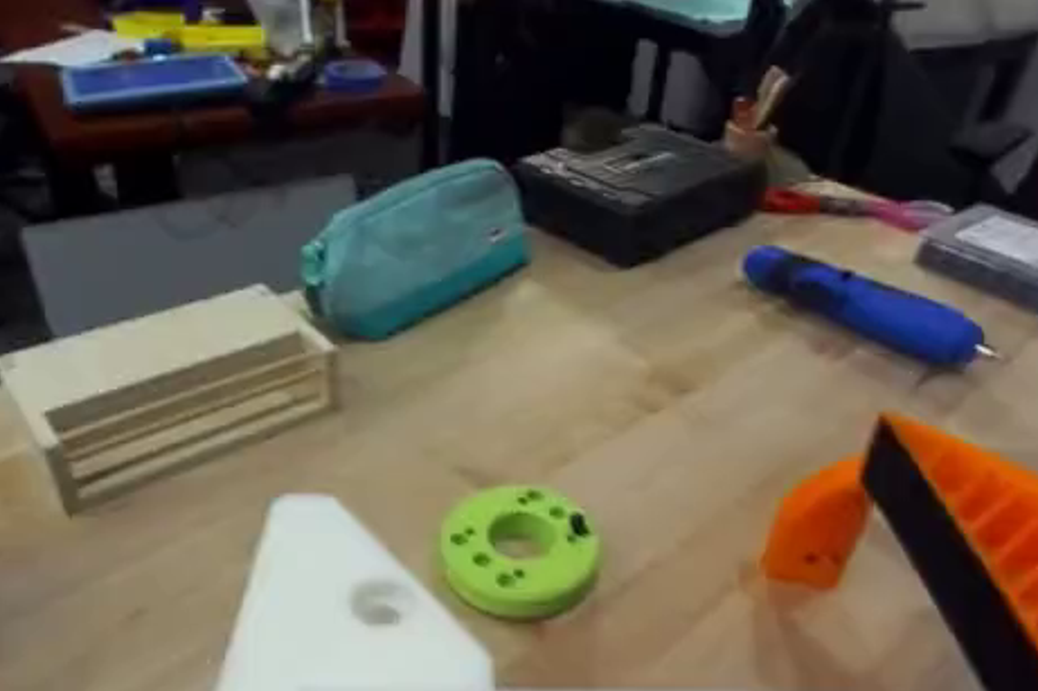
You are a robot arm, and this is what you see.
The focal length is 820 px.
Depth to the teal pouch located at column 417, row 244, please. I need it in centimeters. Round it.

The camera is 66 centimeters from the teal pouch located at column 417, row 244.

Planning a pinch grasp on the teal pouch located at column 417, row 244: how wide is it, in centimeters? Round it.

It's about 10 centimeters across.

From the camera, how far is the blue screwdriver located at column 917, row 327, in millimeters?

About 645 millimeters from the camera.

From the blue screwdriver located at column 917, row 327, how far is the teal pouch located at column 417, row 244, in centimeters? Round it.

40 centimeters or so.

